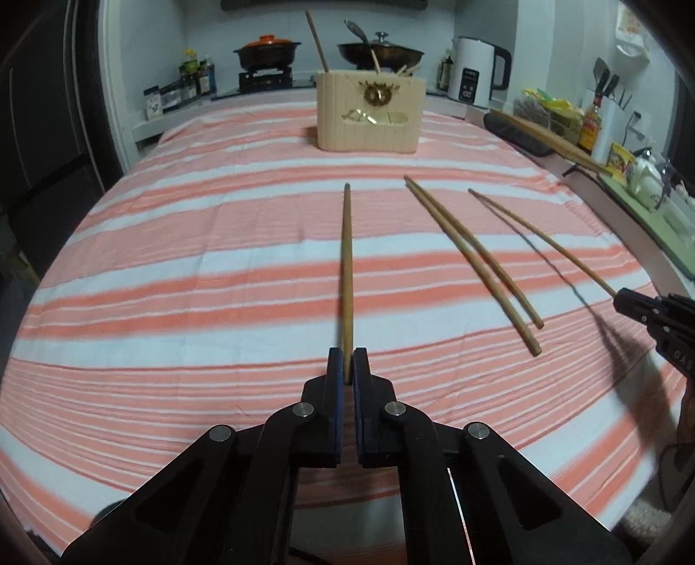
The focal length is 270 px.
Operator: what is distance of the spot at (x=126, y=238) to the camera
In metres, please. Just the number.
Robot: 0.223
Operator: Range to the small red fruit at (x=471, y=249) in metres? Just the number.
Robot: Not visible
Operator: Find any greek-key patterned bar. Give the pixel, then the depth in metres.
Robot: Not in the image
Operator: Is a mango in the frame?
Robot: No
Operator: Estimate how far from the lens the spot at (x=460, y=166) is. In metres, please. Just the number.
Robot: 0.355
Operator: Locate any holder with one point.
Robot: (x=369, y=113)
